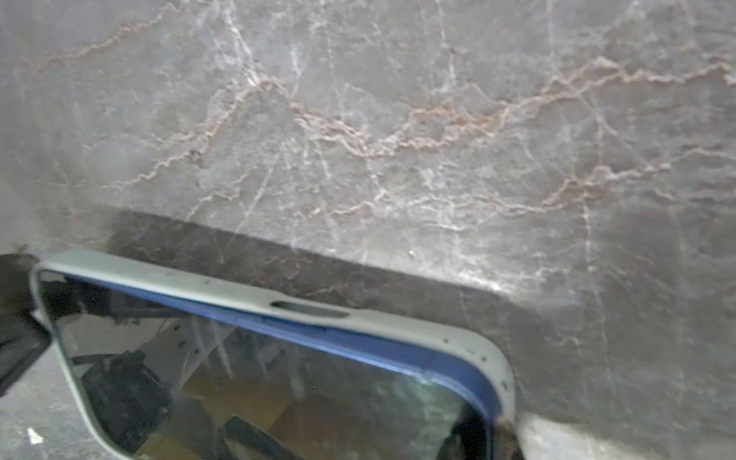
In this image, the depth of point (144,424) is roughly 16.5 centimeters.
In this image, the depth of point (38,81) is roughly 16.4 centimeters.
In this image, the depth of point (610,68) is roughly 7.2 centimeters.
